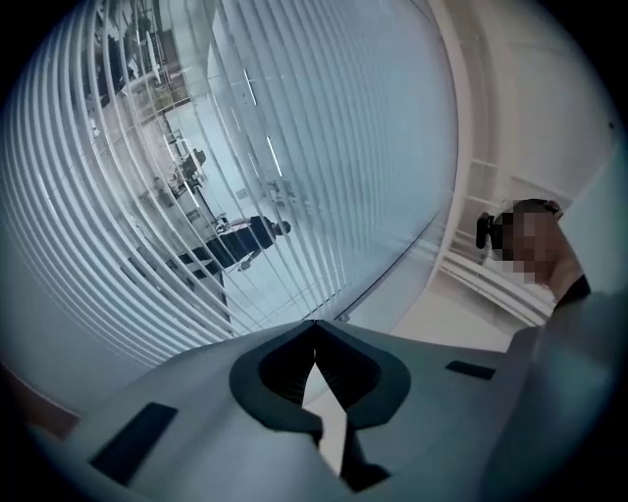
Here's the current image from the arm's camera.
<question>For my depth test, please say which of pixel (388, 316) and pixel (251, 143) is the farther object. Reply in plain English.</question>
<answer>Pixel (388, 316), I'd say.</answer>
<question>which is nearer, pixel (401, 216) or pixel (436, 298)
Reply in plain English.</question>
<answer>Pixel (401, 216).</answer>
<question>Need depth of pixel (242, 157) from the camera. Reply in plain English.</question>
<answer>0.145 m from the camera.</answer>
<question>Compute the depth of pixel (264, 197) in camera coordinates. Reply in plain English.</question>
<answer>Looks like 0.180 m.</answer>
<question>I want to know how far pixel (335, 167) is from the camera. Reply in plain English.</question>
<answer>Depth: 0.219 m.</answer>
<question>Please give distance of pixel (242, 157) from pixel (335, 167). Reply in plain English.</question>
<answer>Just about 0.140 m.</answer>
